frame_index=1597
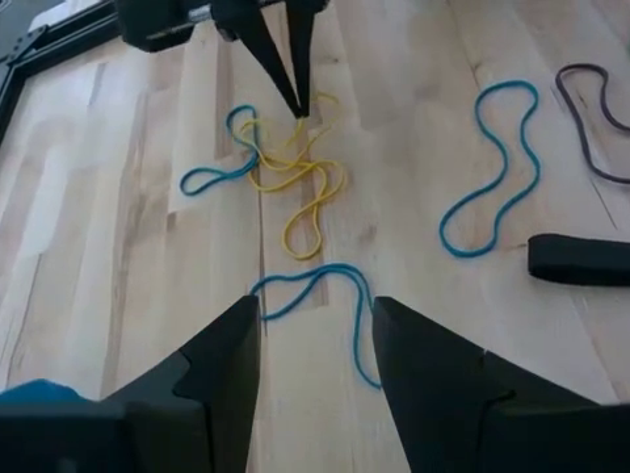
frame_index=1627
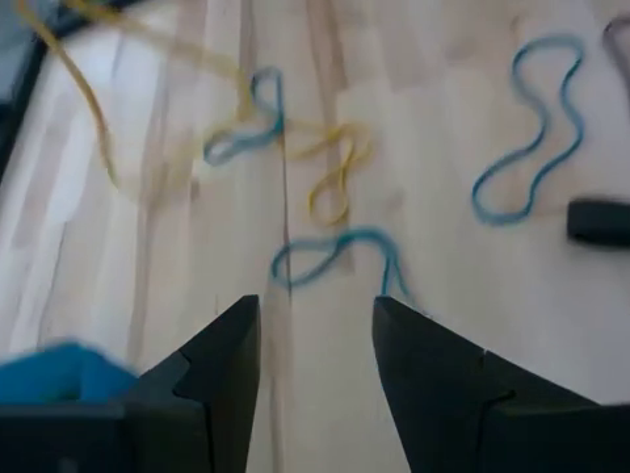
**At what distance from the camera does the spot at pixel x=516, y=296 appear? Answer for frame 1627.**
233 millimeters

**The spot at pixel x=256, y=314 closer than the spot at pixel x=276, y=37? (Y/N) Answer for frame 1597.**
Y

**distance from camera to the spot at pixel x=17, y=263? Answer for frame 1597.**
388 millimeters

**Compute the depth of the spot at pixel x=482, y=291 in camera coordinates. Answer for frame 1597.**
250 millimeters

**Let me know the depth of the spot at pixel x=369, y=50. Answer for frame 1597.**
377 millimeters

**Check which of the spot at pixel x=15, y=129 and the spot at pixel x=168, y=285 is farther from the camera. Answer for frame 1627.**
the spot at pixel x=15, y=129

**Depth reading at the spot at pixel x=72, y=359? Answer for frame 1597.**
313 millimeters

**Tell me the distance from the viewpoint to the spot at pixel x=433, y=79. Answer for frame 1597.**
339 millimeters

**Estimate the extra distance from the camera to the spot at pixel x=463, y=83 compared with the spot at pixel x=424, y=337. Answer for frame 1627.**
224 millimeters

